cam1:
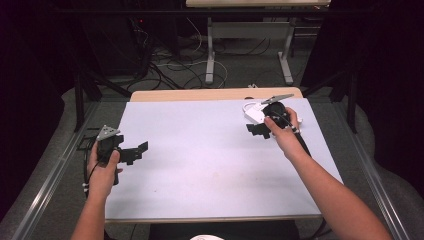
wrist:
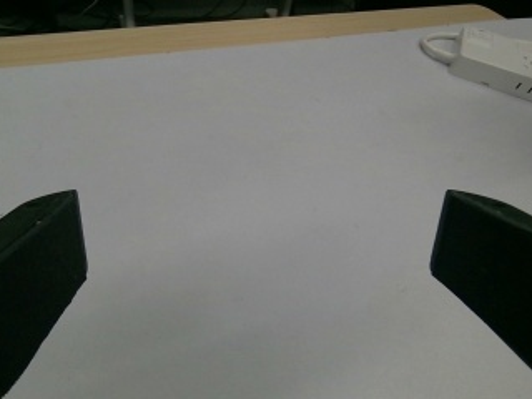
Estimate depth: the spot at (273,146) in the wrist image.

0.305 m

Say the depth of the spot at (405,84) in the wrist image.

0.410 m

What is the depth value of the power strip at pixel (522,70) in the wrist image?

0.421 m

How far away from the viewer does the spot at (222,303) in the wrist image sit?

0.211 m

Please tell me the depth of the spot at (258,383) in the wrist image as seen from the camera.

0.189 m

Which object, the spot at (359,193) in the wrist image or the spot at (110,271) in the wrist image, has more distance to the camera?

The spot at (359,193) in the wrist image

